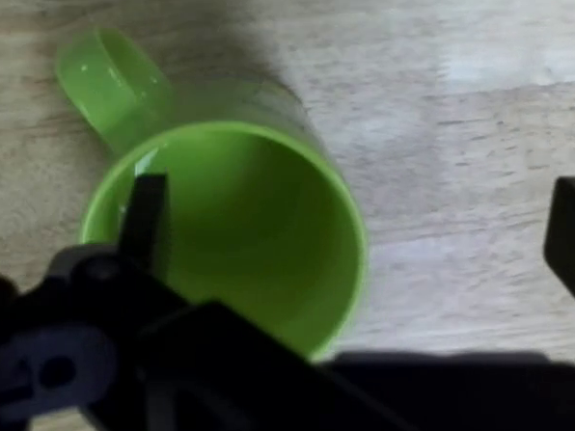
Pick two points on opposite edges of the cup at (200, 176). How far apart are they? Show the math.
Actual size ≈ 9.1 cm
Opposite edges: (88, 123), (365, 255)
Size in the image = sqrt((365 - 88)^2 + (255 - 123)^2) = 307 px
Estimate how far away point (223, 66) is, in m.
0.289
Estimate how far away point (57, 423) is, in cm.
33.0
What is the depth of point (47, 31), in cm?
28.5
